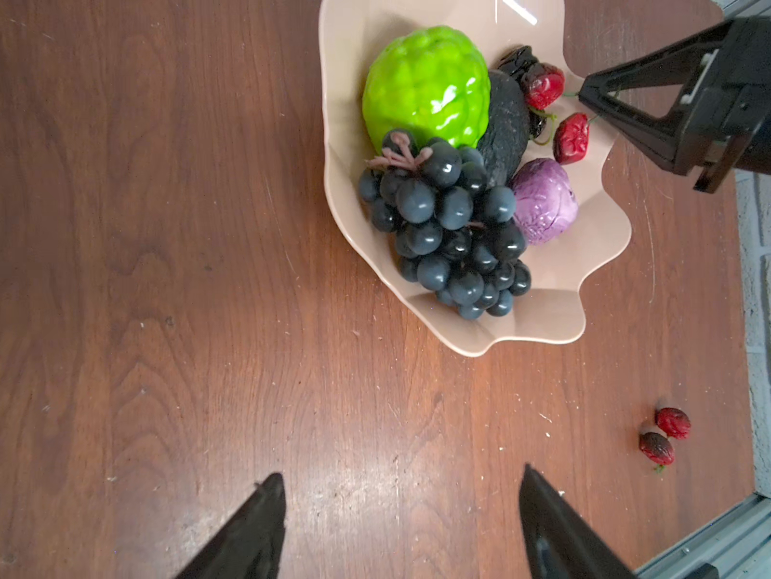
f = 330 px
**I need to line up with the dark avocado at x=504, y=141. How far sideways? No need to be exact.**
Just about 0.07 m to the right.

**lateral/vertical alignment correction for the fruit bowl at x=359, y=25
No need to be exact.**
It needs 0.02 m to the left and 0.13 m up.

**For the fingers to point straight at the green fruit at x=427, y=87, how much horizontal and vertical travel is needed? No need to be exact.**
I'd say 0.01 m to the right and 0.10 m up.

